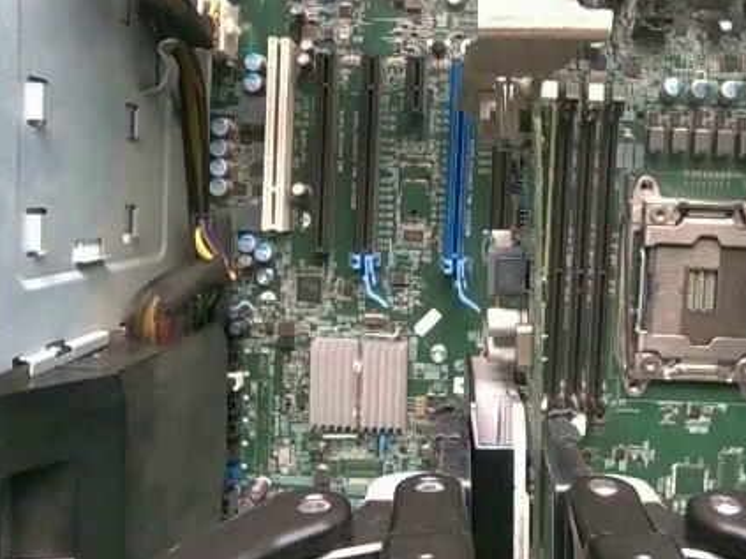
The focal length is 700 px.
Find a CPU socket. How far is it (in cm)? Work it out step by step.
Pixel: (697, 290)
Endpoints: (696, 379), (704, 201)
Size in the image = sqrt((704 - 696)^2 + (379 - 201)^2) = 178 px
Physical size: about 8.3 cm
Distance from the camera = focal length * physical size / size in the image = 700 * 8.3 / 178 = 32.6 cm
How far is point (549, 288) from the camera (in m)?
0.319
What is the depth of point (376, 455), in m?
0.325
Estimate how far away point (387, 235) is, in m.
0.322
